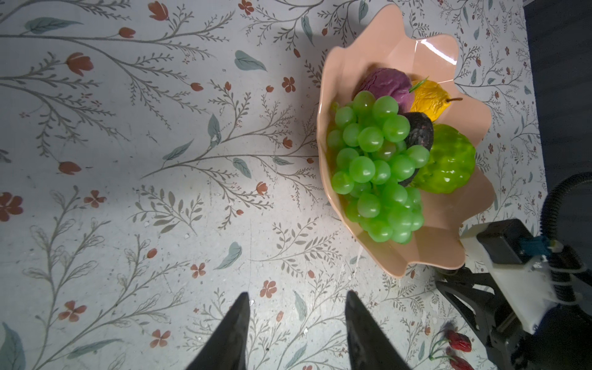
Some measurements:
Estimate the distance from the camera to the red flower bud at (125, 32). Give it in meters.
0.170 m

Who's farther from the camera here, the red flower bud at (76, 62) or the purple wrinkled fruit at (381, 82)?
the purple wrinkled fruit

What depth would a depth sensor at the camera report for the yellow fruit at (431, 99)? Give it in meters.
0.221 m

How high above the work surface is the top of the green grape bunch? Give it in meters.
0.099 m

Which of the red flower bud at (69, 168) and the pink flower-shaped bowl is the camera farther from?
the pink flower-shaped bowl

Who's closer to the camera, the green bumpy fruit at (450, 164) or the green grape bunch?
the green grape bunch

